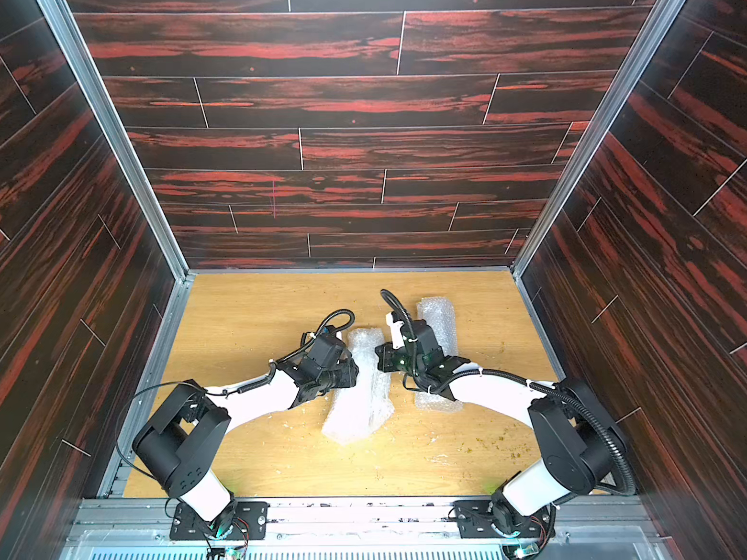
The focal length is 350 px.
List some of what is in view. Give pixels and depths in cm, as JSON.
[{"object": "metal front rail", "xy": [299, 529], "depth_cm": 74.3}]
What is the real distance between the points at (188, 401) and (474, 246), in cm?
103.5
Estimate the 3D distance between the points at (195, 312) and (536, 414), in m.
0.95
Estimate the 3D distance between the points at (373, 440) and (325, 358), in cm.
29.8
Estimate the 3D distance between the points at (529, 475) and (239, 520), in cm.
57.6
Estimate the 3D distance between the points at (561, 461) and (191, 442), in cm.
48.4
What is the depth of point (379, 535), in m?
0.73
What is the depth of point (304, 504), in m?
0.78
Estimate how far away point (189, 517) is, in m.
0.75
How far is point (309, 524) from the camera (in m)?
0.76
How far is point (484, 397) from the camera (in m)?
0.58
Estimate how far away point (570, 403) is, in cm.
50.8
